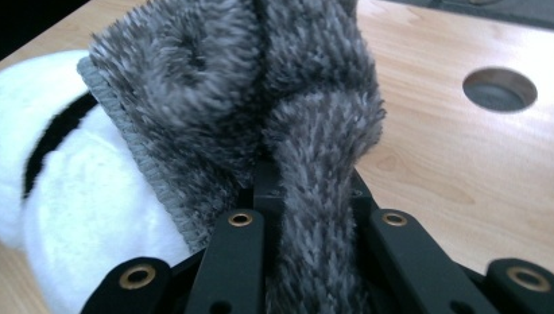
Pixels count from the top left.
<question>I need the actual distance from the spot at pixel (220, 69) to the spot at pixel (62, 275), not the on-screen one.</question>
<answer>11.7 centimetres</answer>
<question>I need the actual distance from the spot at pixel (488, 15) to the spot at pixel (70, 229), not the on-screen one.</question>
<answer>156.1 centimetres</answer>
<question>I need the actual distance from the spot at pixel (515, 223) to the spot at pixel (349, 286), not the on-screen one.</question>
<answer>17.0 centimetres</answer>
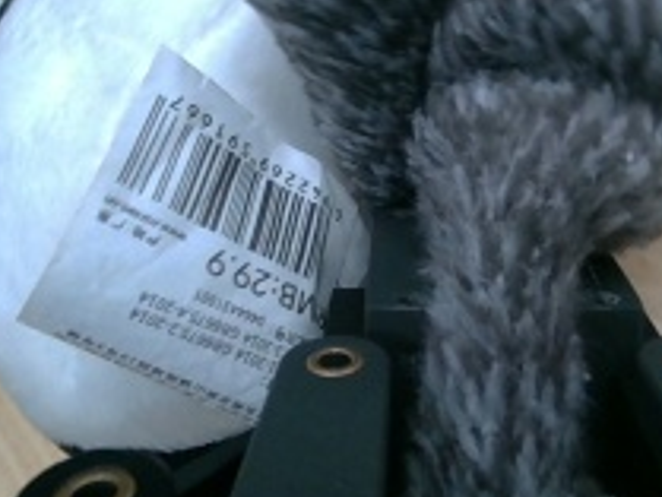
<question>I need the actual distance from the spot at pixel (587, 485) to the spot at pixel (578, 337), not the on-screen one.</question>
<answer>1.5 centimetres</answer>
<question>I need the actual distance from the spot at pixel (565, 463) to the spot at pixel (603, 394), not the on-screen one.</question>
<answer>1.2 centimetres</answer>
<question>I need the actual distance from the spot at pixel (495, 346) to the spot at pixel (327, 482), not the on-screen one.</question>
<answer>2.3 centimetres</answer>
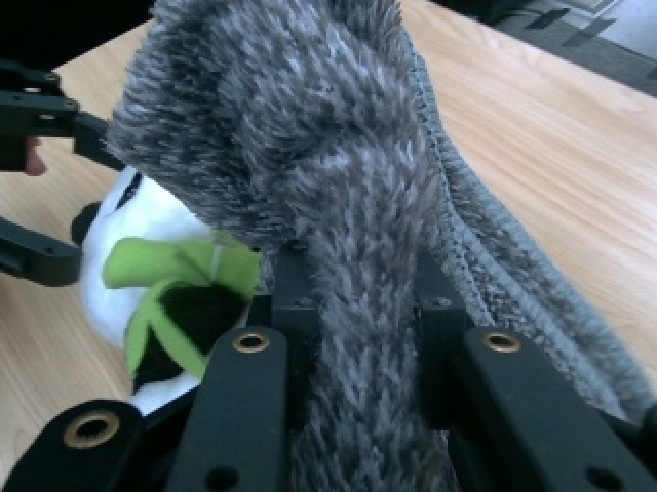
<question>I need the actual distance from the spot at pixel (387, 275) to the spot at pixel (224, 189), not the on-screen one.</question>
<answer>4.0 centimetres</answer>
<question>I need the actual distance from the spot at pixel (442, 343) to the spot at pixel (265, 140), not the on-screen one.</question>
<answer>4.8 centimetres</answer>
<question>I need the actual distance from the spot at pixel (19, 357) to the spot at pixel (651, 376), not the on-screen one.</question>
<answer>35.5 centimetres</answer>
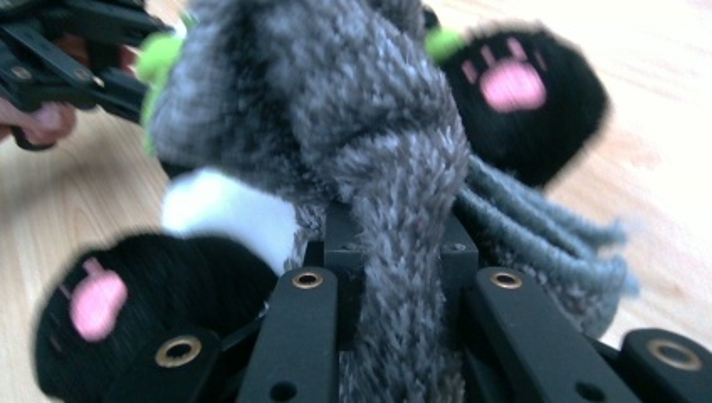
<question>I need the actual distance from the spot at pixel (109, 172) to the spot at pixel (707, 135), not the on-screen one.</question>
<answer>39.4 centimetres</answer>
<question>I need the actual distance from the spot at pixel (340, 36) to the spot at pixel (669, 245), not the on-screen one.</question>
<answer>19.2 centimetres</answer>
<question>I need the actual distance from the spot at pixel (69, 217) to the spot at pixel (645, 210), not the on-screen one.</question>
<answer>36.6 centimetres</answer>
